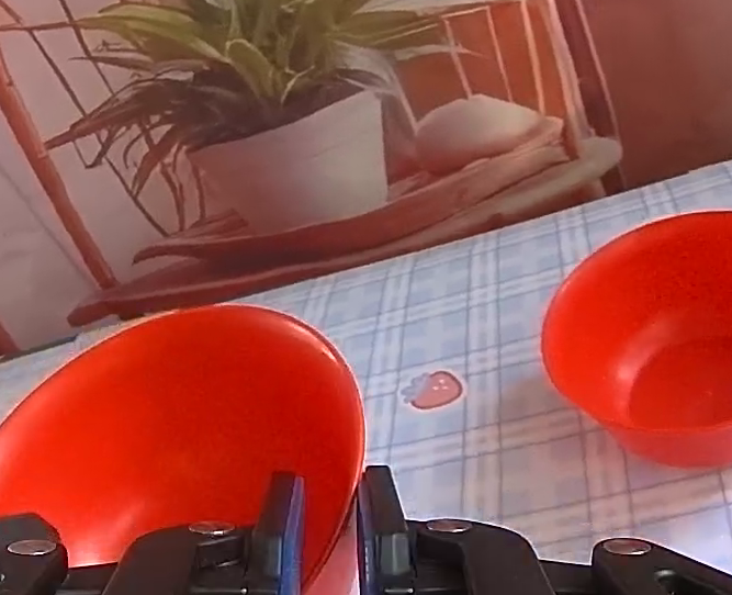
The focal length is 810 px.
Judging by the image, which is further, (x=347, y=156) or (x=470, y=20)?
(x=347, y=156)

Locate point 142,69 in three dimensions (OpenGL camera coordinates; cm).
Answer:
(-15.5, 15.9, -54.5)

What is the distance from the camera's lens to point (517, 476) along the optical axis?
1.082 feet

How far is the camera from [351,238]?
0.61 meters

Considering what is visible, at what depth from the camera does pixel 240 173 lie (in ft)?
1.94

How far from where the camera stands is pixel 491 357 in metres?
0.39

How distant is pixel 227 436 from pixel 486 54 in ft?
1.31

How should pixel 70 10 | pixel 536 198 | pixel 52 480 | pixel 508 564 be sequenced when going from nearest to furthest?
1. pixel 508 564
2. pixel 52 480
3. pixel 70 10
4. pixel 536 198

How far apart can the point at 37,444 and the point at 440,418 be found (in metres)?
0.21

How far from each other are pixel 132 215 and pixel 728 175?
43.6cm

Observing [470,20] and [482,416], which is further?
[470,20]

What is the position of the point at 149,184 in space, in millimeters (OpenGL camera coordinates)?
(-164, 85, -607)

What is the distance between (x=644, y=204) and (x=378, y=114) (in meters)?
0.20

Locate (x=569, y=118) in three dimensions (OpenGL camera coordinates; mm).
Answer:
(144, 126, -559)

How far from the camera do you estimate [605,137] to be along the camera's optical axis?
0.57 metres

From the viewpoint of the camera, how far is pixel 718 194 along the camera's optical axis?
1.370 feet

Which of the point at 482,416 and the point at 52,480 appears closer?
the point at 52,480

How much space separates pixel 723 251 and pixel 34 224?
0.53 metres

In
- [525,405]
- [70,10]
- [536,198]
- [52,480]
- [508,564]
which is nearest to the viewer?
[508,564]

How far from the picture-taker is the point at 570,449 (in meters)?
0.33

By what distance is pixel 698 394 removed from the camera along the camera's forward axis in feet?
1.04

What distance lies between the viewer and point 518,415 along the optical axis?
1.166 feet

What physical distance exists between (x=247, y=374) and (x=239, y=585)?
104mm
